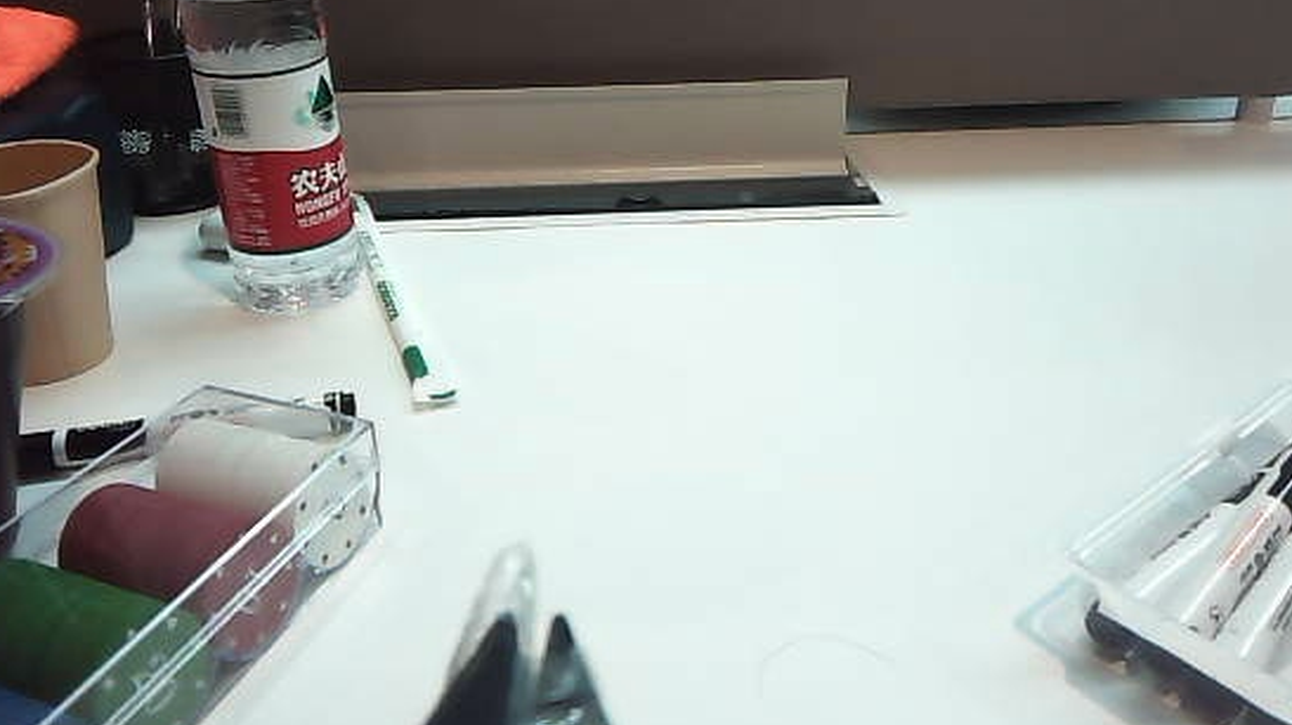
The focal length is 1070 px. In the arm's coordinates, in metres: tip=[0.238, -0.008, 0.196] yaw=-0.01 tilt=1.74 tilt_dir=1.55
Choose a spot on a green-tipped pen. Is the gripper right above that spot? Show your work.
Green-tipped pen: pixel (405, 310)
Going straight down, the gripper lands: below the image
Error right in the image ≈ -0.112 m
Error up in the image ≈ 0.401 m
Image right, in the arm's axes = (cos(yaw), sin(yaw)) = (cos(-0.01), sin(-0.01)) = (1.000, -0.010)
Image up, in the arm's axes = (-sin(yaw), cos(yaw)) = (0.010, 1.000)
Move = error right * image right + error up * image up = -0.112 * (1.000, -0.010) + 0.401 * (0.010, 1.000) = (-0.108, 0.402) m
New position = tip + move = (0.238, -0.008) + (-0.108, 0.402) = (0.130, 0.394) m
Length of the move = sqrt((-0.108)^2 + 0.402^2) = 0.416 m
Lined up (within 0.02 m)? 0.416 >= 0.02, so no
